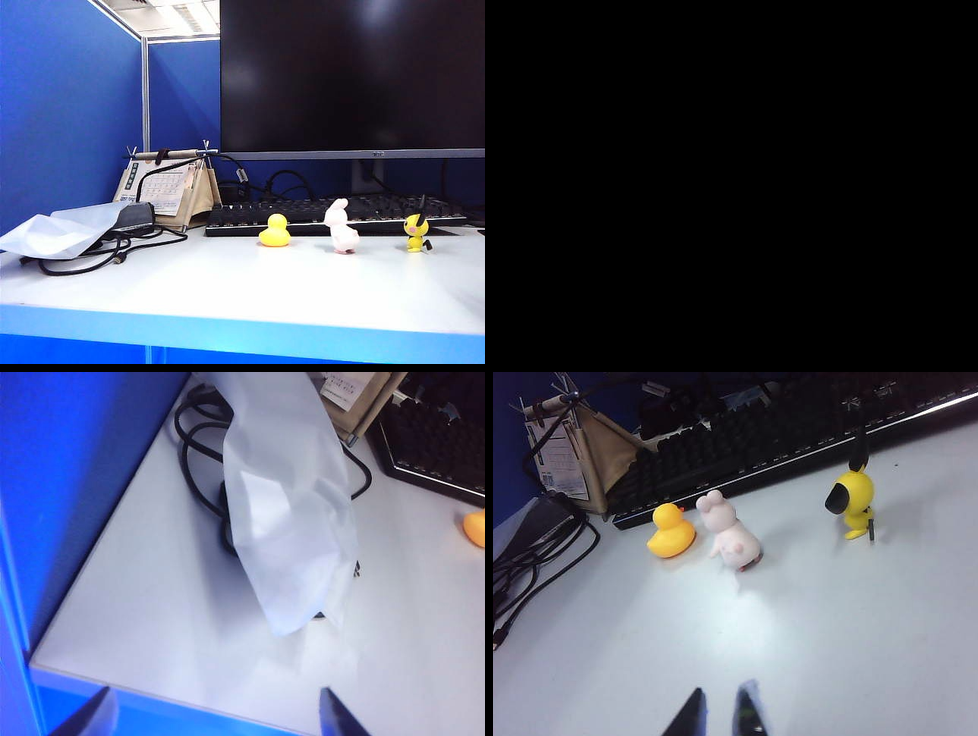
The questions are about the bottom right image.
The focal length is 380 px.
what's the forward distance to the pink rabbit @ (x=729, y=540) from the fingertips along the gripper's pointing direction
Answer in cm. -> ~20.1 cm
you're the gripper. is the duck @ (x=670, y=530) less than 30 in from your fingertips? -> yep
